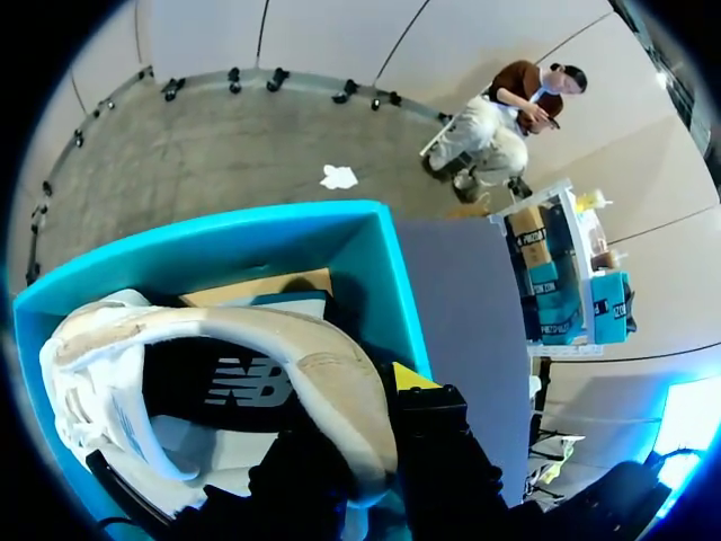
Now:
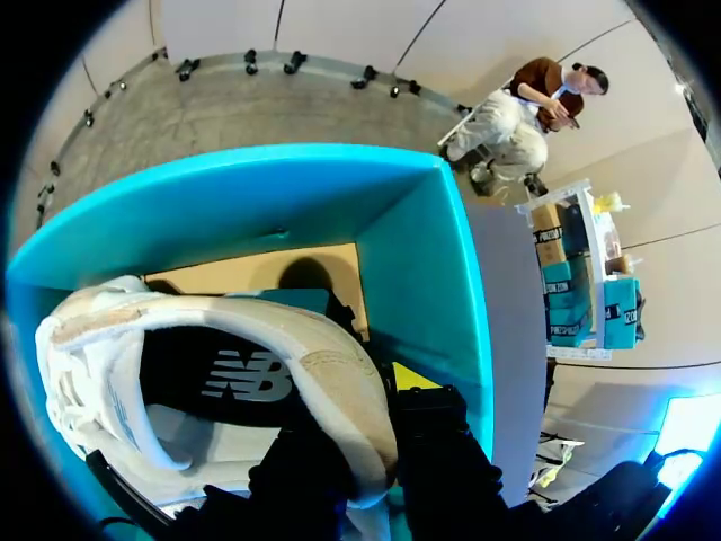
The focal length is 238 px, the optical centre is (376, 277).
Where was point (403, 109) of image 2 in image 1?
[385, 121]
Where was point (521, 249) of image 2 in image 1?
[493, 258]
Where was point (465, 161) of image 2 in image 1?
[448, 170]
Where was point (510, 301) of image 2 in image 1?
[484, 309]
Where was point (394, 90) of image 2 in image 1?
[375, 103]
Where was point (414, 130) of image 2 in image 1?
[395, 141]
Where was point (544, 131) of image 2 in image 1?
[524, 134]
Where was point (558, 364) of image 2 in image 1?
[553, 362]
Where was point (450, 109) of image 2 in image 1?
[431, 118]
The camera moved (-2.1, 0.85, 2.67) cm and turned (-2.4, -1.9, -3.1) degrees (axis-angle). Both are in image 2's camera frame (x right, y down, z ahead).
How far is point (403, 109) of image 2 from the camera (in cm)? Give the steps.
In image 1: (385, 121)
Lens distortion: too large to triangulate
Estimated depth ≈ 128.2 cm
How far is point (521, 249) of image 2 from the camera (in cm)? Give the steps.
In image 1: (493, 258)
Lens distortion: too large to triangulate
Estimated depth ≈ 32.5 cm
